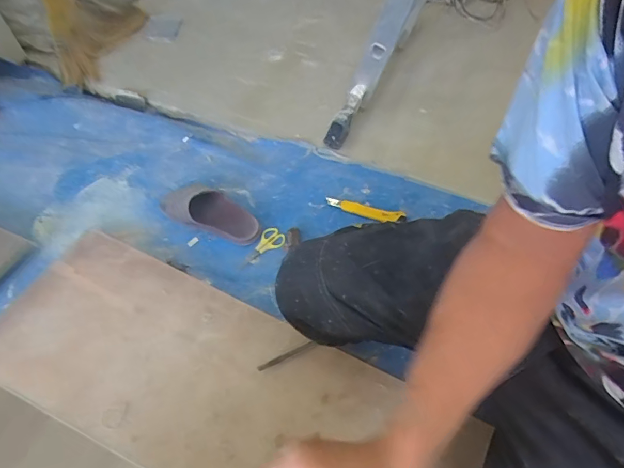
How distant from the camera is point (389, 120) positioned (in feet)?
3.562

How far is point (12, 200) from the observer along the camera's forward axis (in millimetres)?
908

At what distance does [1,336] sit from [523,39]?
5.273ft

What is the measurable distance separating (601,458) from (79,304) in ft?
2.614

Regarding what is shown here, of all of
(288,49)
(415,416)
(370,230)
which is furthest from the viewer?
(288,49)

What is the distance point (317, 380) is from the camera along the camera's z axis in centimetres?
66.1

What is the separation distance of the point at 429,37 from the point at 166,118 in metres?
0.835

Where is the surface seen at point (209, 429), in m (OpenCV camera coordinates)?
(-0.159, 0.303, 0.621)

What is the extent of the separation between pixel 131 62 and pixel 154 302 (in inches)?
35.82

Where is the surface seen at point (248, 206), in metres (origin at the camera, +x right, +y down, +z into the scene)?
(-0.145, -0.062, 0.916)

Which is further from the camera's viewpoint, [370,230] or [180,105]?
[180,105]

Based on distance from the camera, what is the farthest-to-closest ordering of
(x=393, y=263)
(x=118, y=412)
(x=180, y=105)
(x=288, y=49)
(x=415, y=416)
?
(x=288, y=49) > (x=180, y=105) > (x=118, y=412) > (x=393, y=263) > (x=415, y=416)

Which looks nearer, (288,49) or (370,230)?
(370,230)

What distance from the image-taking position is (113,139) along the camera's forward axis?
103.1 centimetres

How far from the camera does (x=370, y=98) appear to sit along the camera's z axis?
1.076 metres

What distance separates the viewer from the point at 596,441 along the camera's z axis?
39.6 cm

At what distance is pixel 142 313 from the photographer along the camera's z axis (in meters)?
0.730

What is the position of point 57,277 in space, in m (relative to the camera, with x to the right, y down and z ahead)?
(-0.491, 0.084, 0.774)

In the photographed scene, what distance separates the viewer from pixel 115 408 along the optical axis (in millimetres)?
639

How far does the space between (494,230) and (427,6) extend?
4.047 ft

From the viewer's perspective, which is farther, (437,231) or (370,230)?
(370,230)

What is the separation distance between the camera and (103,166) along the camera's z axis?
0.987 metres

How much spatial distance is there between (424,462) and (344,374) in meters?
0.360
